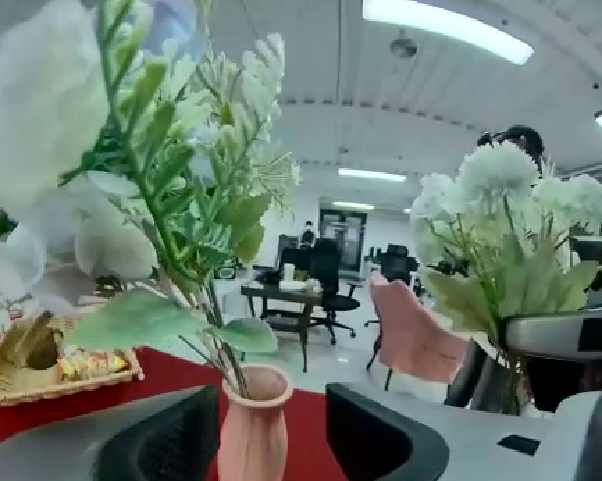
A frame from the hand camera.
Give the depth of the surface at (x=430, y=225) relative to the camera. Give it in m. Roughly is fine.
about 0.17 meters
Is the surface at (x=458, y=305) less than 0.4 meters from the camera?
yep
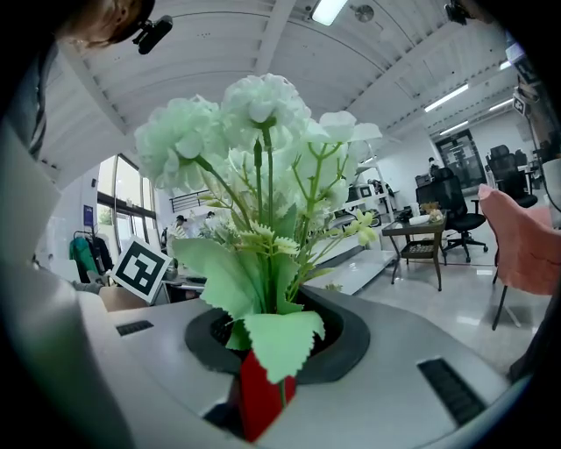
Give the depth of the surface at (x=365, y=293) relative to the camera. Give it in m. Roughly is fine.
about 1.26 meters
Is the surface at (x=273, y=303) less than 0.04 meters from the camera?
nope
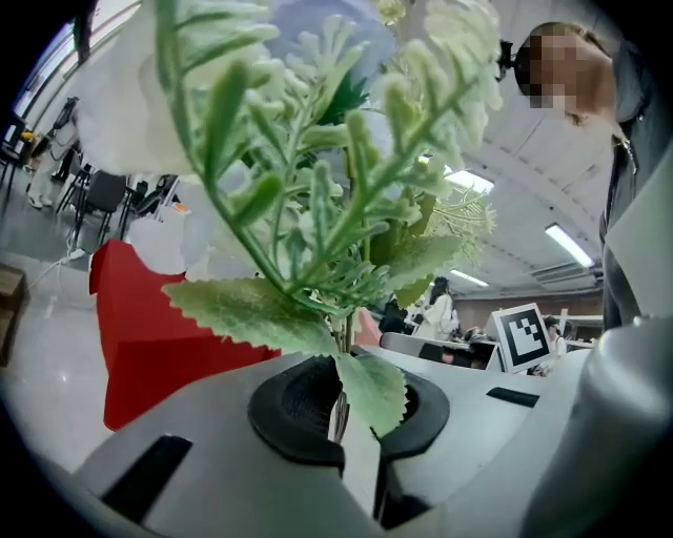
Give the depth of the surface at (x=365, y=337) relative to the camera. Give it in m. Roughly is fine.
about 1.50 meters
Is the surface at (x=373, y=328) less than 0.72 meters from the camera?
nope
